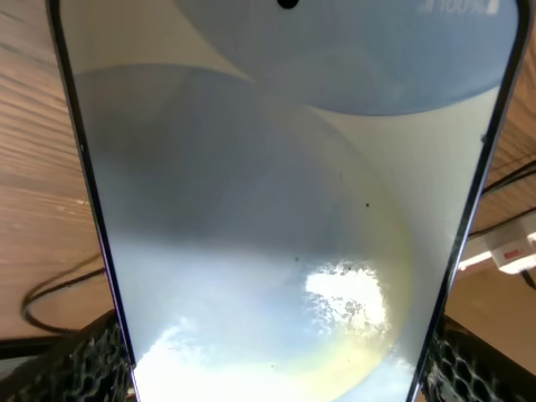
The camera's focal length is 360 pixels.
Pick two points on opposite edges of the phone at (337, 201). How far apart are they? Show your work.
Real size ~ 7.4 cm
Edge pixels: (92, 201), (476, 201)
Apparent size = 476 - 92 = 384 px
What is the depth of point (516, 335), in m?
0.800
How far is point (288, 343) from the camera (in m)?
0.086
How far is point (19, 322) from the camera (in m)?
0.333
